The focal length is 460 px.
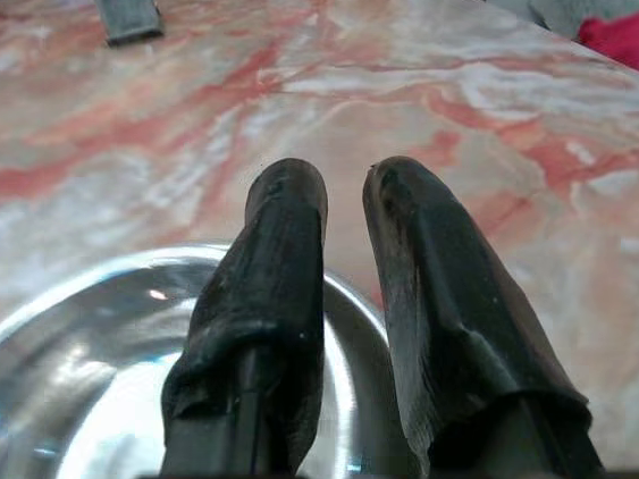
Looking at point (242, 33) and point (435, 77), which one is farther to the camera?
point (242, 33)

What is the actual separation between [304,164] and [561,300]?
0.564ft

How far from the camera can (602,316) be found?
20.7cm

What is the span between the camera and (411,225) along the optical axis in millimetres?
73

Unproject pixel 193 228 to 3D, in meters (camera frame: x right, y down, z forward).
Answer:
(-0.076, -0.007, 0.275)

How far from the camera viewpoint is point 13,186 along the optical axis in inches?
12.72

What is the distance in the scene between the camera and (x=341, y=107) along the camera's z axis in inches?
13.94

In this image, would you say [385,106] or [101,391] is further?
[385,106]

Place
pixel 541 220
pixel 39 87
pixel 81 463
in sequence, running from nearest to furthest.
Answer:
pixel 81 463 → pixel 541 220 → pixel 39 87

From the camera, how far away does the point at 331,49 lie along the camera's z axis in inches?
16.89

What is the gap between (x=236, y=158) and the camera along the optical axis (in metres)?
0.320

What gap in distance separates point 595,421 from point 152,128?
0.341 meters

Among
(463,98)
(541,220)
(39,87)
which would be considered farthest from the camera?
(39,87)

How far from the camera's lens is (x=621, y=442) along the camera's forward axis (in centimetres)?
17.0

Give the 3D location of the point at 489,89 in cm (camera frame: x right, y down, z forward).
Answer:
(13.5, -12.0, 35.5)

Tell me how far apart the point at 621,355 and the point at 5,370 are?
0.248 metres

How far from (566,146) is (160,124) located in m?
0.301

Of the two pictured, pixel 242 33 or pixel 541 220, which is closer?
pixel 541 220

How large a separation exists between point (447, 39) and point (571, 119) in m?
0.161

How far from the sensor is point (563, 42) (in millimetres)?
399

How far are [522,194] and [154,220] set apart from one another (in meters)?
0.224

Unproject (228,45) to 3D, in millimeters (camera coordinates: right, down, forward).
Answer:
(-92, -196, 459)

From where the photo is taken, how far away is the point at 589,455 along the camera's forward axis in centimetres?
6.5
